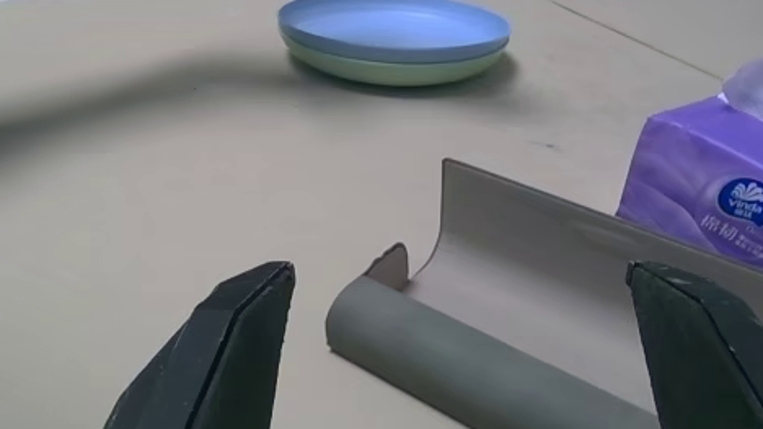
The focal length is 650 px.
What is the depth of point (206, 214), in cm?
32.6
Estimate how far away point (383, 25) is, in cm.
58.1
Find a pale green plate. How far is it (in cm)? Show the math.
Location: (396, 75)
Edge pixels: (294, 56), (484, 70)
Apparent span = √((484 − 294)² + (70 − 56)²) = 191 px
Actual span ≈ 14.5 cm
Depth = focal length × actual span / apparent span = 650 × 14.5 / 191 = 49.3 cm
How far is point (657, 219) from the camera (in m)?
0.324
